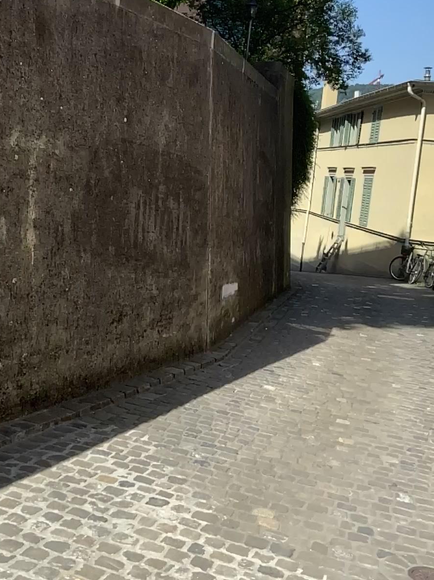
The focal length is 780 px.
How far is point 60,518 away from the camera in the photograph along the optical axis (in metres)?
3.19

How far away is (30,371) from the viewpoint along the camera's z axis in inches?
173

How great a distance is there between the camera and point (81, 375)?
16.0 feet

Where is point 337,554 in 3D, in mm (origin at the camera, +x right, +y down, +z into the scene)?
(485, 1066, 3310)

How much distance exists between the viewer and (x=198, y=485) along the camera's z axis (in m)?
3.78

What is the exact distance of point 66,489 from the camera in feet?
11.4

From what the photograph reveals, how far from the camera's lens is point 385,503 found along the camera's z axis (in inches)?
153

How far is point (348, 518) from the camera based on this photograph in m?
3.68

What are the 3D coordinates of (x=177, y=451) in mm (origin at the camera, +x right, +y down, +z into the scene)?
(-214, 845, 4183)

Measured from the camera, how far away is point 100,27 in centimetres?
482

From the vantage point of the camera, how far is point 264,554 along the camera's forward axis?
319 centimetres
